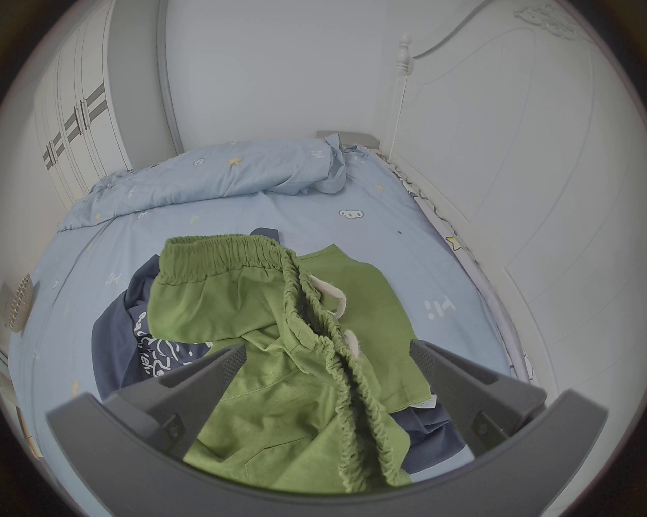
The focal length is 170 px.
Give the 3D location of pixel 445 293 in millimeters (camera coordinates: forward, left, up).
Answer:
(243, -198, -55)

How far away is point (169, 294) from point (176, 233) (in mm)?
308

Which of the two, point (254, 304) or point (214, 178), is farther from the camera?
point (214, 178)

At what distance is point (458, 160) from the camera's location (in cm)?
32.1

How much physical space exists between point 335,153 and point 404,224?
30.6 centimetres

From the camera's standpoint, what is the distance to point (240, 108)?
0.930 meters

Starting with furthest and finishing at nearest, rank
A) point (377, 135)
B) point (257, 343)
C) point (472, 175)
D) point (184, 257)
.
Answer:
point (377, 135) → point (472, 175) → point (257, 343) → point (184, 257)

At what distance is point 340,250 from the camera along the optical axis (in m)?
0.292

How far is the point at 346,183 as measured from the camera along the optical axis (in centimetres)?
47.2

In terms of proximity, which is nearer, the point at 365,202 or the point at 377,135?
the point at 365,202

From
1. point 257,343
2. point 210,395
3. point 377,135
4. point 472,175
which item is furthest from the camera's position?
point 377,135

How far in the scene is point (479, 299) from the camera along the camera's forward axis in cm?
23.3

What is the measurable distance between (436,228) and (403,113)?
548mm

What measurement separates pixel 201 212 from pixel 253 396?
41.2cm

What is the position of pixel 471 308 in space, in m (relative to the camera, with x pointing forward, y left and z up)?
(0.222, -0.240, -0.080)

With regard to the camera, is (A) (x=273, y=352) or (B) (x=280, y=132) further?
(B) (x=280, y=132)

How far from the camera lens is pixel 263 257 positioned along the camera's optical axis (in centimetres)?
14.6

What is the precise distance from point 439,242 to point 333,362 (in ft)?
1.138

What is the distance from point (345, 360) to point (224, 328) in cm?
12.1

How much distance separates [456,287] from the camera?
0.249 meters

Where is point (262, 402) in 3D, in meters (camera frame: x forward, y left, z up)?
(0.122, 0.053, -0.126)

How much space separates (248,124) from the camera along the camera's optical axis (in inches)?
40.49

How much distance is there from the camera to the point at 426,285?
256 millimetres
